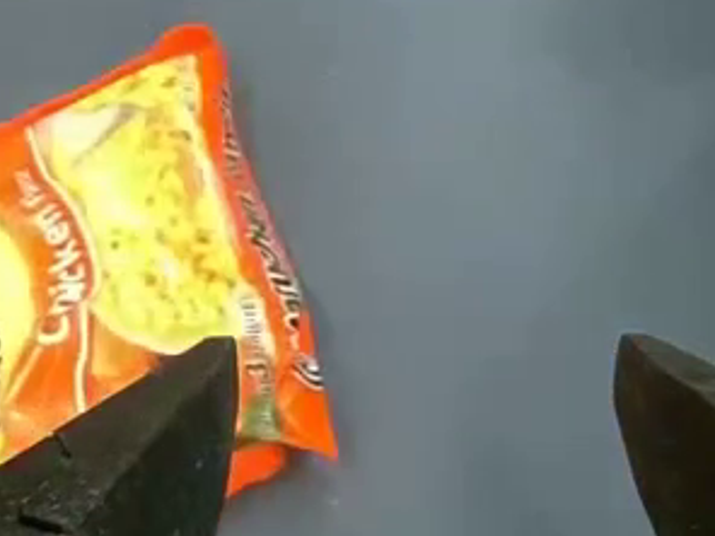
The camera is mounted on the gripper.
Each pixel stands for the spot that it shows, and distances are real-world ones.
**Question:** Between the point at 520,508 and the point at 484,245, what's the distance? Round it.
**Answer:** 7 cm

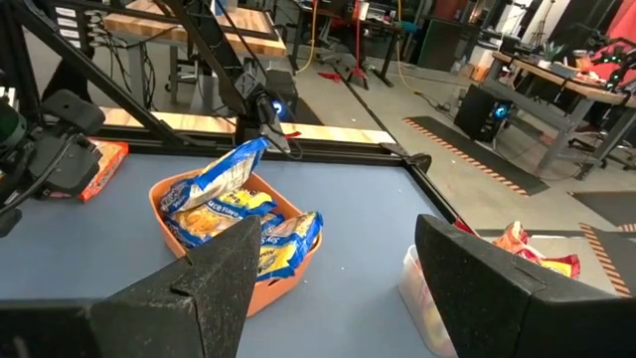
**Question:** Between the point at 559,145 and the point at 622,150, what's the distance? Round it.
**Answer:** 129 cm

